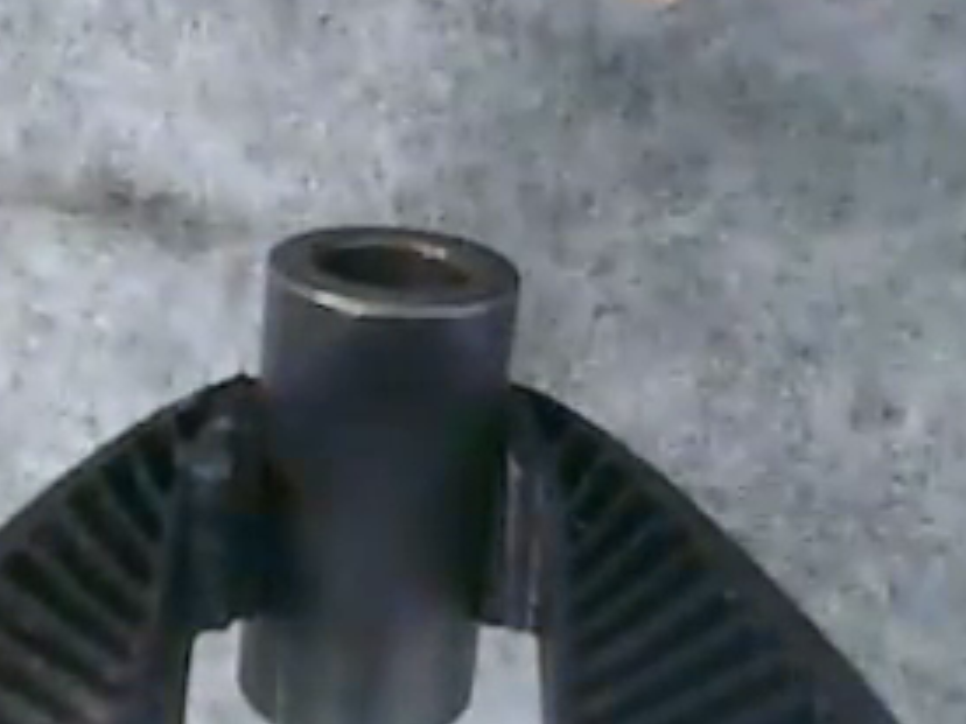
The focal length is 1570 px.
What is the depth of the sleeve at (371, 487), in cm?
12.6
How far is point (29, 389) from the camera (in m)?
0.157
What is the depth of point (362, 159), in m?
0.153
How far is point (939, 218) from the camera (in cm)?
15.3
